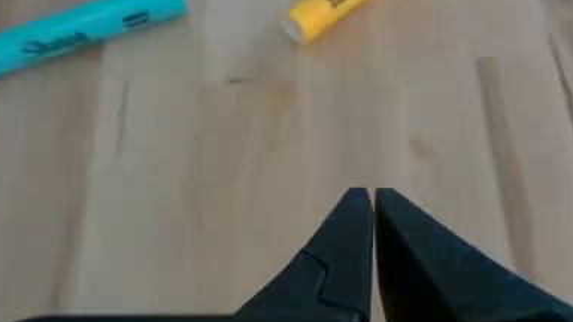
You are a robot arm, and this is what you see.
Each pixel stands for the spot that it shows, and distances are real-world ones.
Operator: What is the Euclidean distance between the spot at (308, 282) and the spot at (476, 212)?
Robot: 17 centimeters
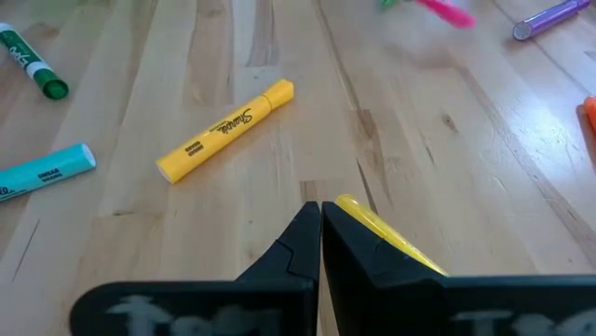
Operator: What is the Euclidean distance between the spot at (224, 158) and the spot at (369, 72)?
Robot: 16 centimeters
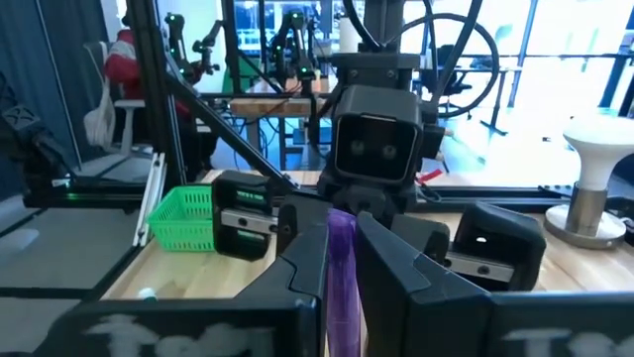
Operator: What is the Euclidean distance between the spot at (578, 275) and the spot at (291, 85)?
Robot: 147 centimeters
